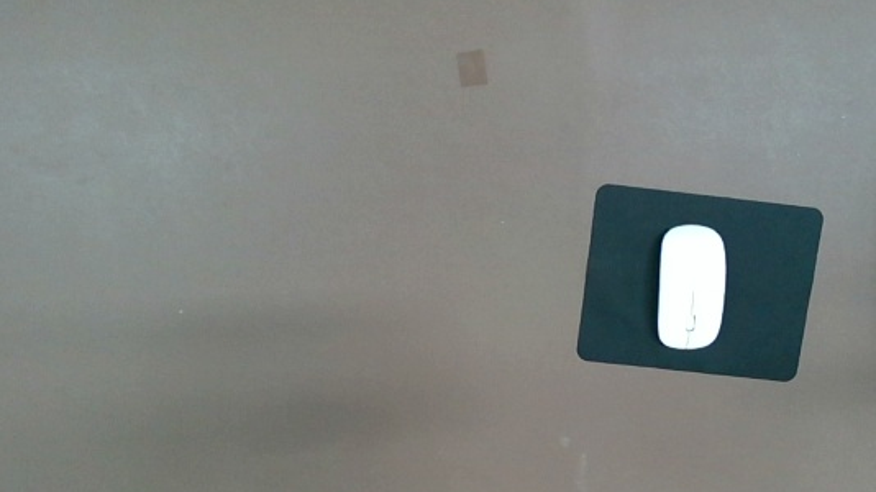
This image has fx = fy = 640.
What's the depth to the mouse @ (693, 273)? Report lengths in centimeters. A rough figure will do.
57 centimeters
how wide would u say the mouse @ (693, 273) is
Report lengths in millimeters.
59 millimeters
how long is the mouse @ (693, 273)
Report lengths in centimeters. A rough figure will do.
11 centimeters
